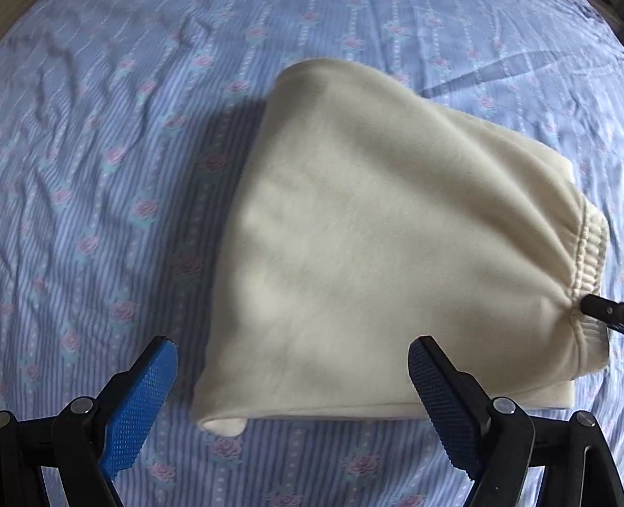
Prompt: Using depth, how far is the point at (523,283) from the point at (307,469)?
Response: 0.212 m

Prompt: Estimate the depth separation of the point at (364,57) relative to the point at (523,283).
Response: 0.085 m

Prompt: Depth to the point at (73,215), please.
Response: 0.237 m

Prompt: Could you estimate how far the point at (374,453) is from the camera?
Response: 0.208 m

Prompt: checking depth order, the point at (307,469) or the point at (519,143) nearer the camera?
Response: the point at (307,469)

